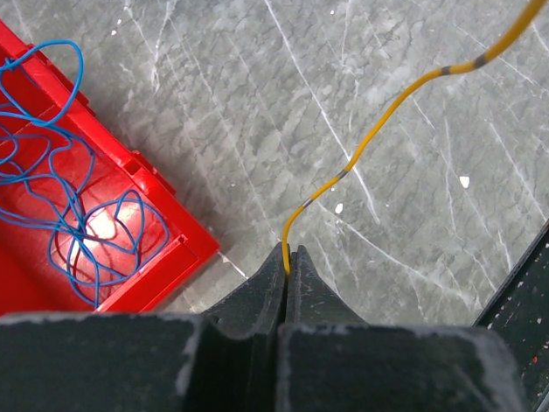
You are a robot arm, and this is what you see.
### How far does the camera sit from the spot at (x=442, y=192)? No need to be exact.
29 centimeters

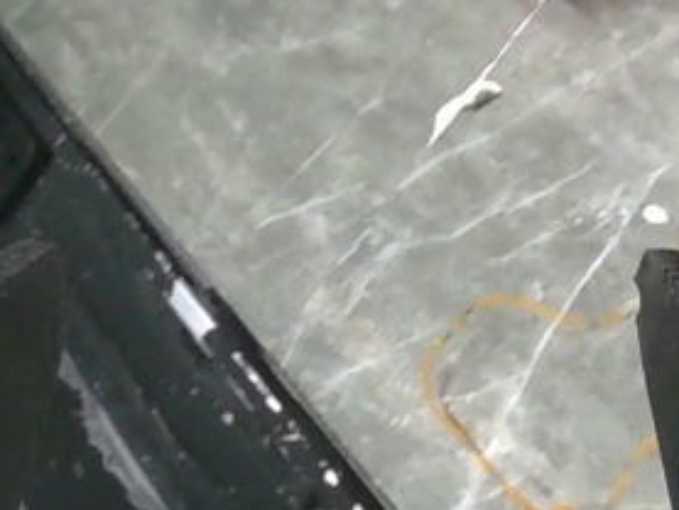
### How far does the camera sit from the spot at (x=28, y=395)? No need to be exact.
14 centimeters

